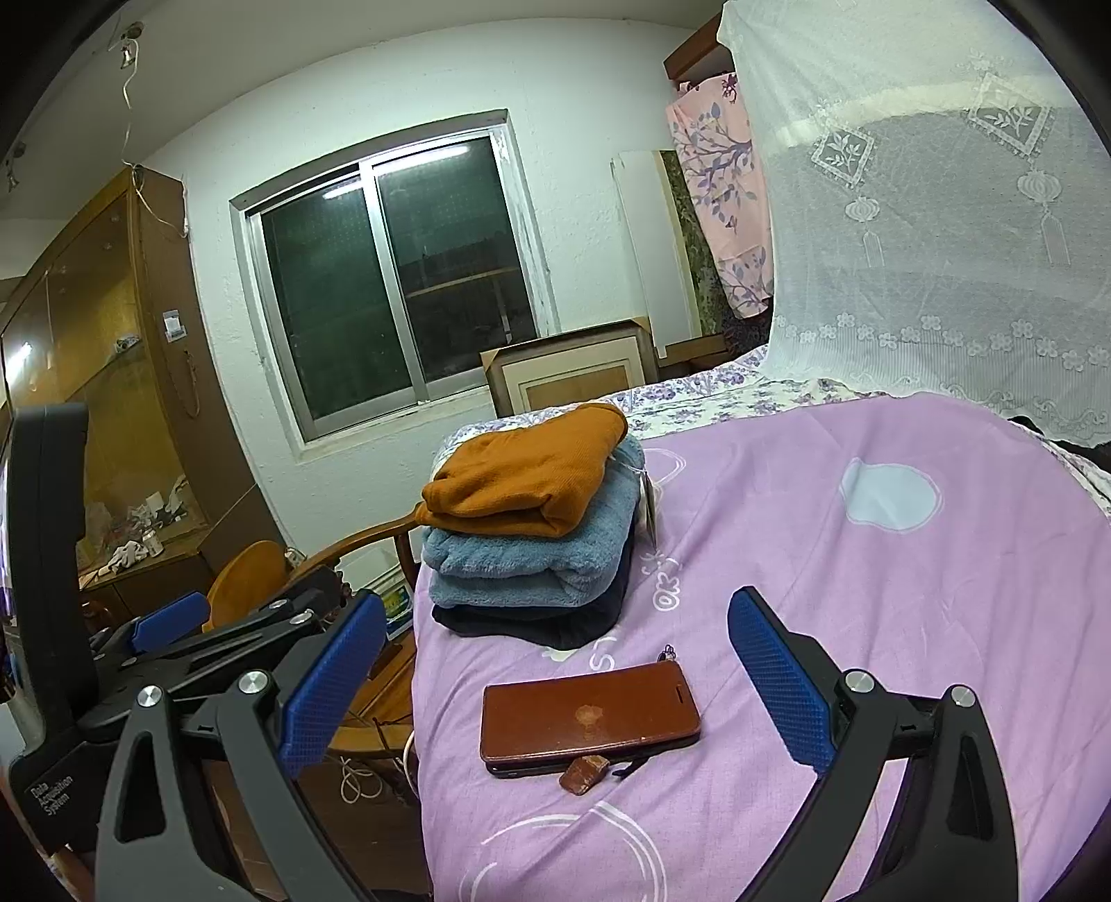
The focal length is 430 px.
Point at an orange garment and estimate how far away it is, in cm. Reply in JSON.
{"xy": [530, 480], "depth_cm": 31.7}
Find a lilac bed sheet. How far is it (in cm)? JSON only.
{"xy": [916, 533], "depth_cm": 34.2}
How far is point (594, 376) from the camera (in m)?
1.611
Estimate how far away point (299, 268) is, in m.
1.372
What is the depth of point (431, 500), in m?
0.337
